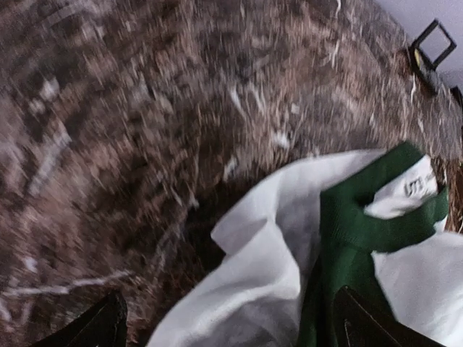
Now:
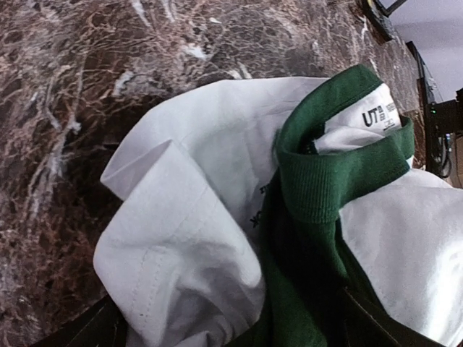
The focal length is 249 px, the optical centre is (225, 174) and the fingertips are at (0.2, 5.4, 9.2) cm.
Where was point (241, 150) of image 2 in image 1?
[311, 216]
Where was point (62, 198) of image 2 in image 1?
[184, 256]
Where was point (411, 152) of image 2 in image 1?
[444, 214]
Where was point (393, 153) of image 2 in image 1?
[423, 220]
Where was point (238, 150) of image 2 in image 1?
[309, 216]
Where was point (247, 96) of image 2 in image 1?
[317, 175]
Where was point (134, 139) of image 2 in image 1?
[238, 212]
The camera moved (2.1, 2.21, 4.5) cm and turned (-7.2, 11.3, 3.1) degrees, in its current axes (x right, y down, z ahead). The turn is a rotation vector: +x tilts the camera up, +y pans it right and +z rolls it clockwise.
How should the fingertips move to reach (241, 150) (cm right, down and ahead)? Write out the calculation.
In image 1: (311, 216)
Lens distortion: too large to triangulate
Depth ≈ 12.9 cm
Right of the camera = (x - centre x) · depth / focal length = (241 - 225) · 12.9 / 249 = 0.8 cm
Down from the camera = (y - centre y) · depth / focal length = (150 - 174) · 12.9 / 249 = -1.2 cm
Offset = (right, down, depth) - fingertips = (0.8, -1.2, 12.9) - (0.2, 5.4, 9.2) = (0.6, -6.6, 3.7) cm
Between the fingers? no
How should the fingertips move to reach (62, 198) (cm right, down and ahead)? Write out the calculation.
In image 1: (184, 256)
Lens distortion: too large to triangulate
Depth ≈ 9.0 cm
Right of the camera ≈ -6.9 cm
Down from the camera ≈ 1.0 cm
Offset = (right, down, depth) - fingertips = (-6.9, 1.0, 9.0) - (0.2, 5.4, 9.2) = (-7.1, -4.4, -0.2) cm
Between the fingers? no
